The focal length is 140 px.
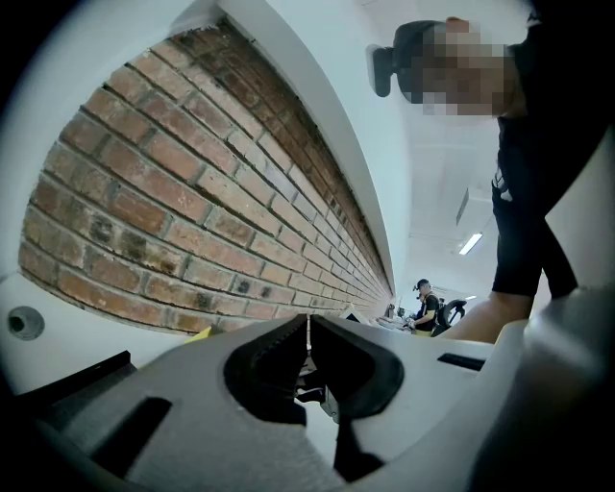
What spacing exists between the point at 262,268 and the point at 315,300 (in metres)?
0.347

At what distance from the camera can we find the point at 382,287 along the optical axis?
6.949ft

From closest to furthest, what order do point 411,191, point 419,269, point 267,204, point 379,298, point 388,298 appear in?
point 267,204 → point 379,298 → point 411,191 → point 388,298 → point 419,269

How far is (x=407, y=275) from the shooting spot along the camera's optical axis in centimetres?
398.0

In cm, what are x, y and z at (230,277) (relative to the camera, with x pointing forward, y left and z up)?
(32.3, 18.7, -8.2)

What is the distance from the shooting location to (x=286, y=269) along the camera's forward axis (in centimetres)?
46.6

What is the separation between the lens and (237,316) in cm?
34.9

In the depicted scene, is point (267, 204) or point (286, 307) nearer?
point (267, 204)

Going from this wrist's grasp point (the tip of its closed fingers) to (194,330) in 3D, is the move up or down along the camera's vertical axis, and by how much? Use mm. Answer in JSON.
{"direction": "down", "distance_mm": 152}

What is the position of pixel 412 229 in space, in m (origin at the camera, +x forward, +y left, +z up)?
(3.206, -2.669, 0.359)

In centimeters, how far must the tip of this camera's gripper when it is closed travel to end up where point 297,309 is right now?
48.5

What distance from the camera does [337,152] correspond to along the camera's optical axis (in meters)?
0.473

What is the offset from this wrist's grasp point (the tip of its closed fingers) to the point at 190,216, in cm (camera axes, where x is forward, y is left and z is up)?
(12.9, 23.7, 10.6)

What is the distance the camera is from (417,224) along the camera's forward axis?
299.6cm

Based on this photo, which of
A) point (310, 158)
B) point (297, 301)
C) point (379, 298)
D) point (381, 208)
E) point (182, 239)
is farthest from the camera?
point (379, 298)

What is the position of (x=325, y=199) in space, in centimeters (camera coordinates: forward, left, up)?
(56.0, -7.1, 17.5)

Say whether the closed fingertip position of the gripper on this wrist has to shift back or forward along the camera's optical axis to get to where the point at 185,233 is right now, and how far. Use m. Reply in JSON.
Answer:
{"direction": "forward", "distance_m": 0.127}

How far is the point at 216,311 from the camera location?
0.304 m

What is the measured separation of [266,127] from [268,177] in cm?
13.9

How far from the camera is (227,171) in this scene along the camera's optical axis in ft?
0.906

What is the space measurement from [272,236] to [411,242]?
4.455 metres

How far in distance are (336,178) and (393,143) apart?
2.040ft

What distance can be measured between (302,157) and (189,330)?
574mm

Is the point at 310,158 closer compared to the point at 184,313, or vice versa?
the point at 184,313

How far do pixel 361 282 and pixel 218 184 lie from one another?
45.47 inches

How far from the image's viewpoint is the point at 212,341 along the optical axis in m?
0.056

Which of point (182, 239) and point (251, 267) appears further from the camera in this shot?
point (251, 267)
